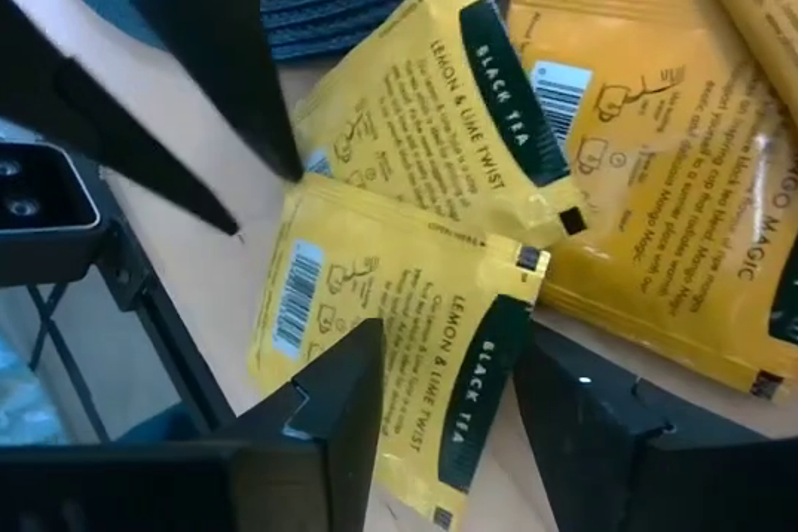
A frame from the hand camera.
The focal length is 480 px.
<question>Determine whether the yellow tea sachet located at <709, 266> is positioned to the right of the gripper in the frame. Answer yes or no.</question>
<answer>yes</answer>
